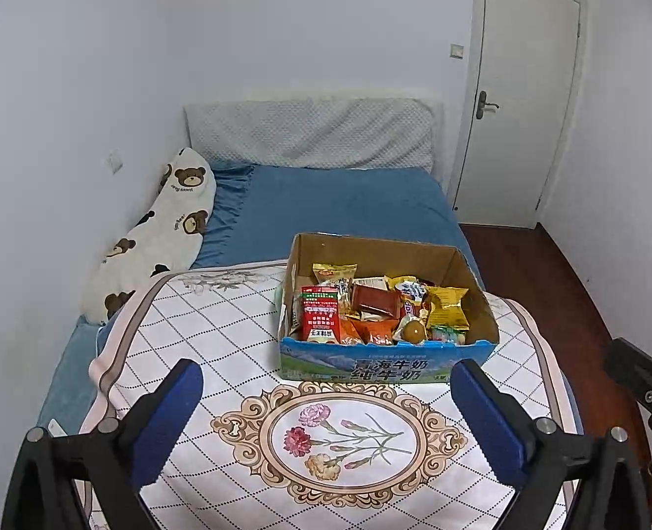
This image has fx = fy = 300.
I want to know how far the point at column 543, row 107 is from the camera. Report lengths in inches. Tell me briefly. Looking through the camera, the point at column 543, row 107 is about 55.8 inches away.
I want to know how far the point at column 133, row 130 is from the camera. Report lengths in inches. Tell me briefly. Looking through the camera, the point at column 133, row 130 is about 44.0 inches away.
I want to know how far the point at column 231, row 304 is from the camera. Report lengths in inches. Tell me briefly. Looking through the camera, the point at column 231, row 304 is about 21.4 inches away.
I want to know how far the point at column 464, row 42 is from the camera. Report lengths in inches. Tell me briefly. Looking through the camera, the point at column 464, row 42 is about 49.2 inches away.
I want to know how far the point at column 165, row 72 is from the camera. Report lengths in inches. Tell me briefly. Looking through the camera, the point at column 165, row 72 is about 50.3 inches away.
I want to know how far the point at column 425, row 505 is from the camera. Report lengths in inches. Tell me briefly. Looking through the camera, the point at column 425, row 505 is about 13.0 inches away.
